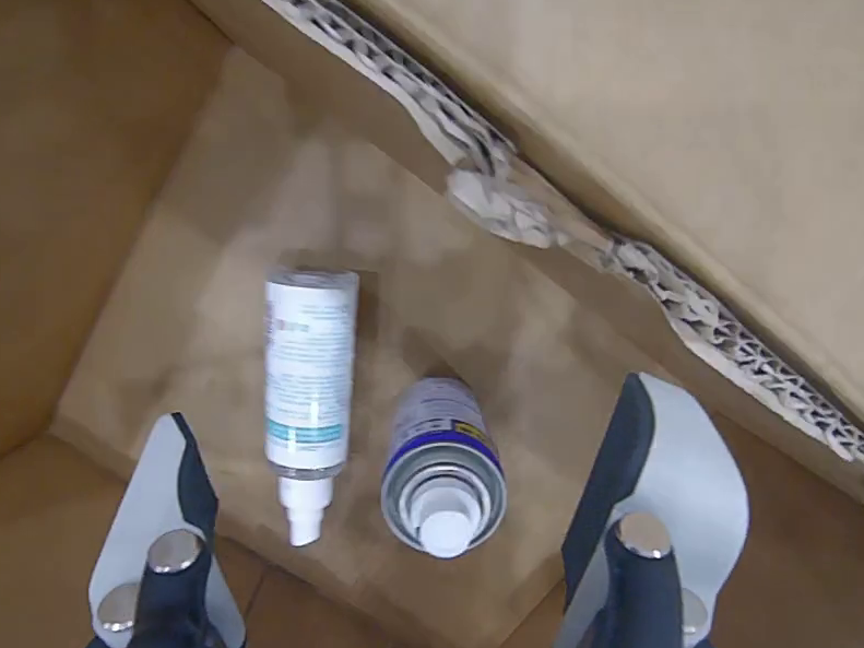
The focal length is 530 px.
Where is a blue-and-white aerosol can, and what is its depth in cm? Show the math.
Position in the image: (440, 469)
Edge pixels: (387, 458), (504, 478)
Apparent span = sqrt((504 - 387)^2 + (478 - 458)^2) = 119 px
Physical span: about 4.2 cm
Distance from the camera = focal length * physical span / apparent span = 530 * 4.2 / 119 = 18.7 cm
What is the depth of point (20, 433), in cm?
24.6
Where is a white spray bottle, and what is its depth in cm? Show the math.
Position in the image: (307, 370)
Edge pixels: (265, 408), (351, 409)
Apparent span = sqrt((351 - 265)^2 + (409 - 408)^2) = 86 px
Physical span: about 3.9 cm
Distance from the camera = focal length * physical span / apparent span = 530 * 3.9 / 86 = 24.0 cm
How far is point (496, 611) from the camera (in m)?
0.312
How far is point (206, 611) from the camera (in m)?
0.080
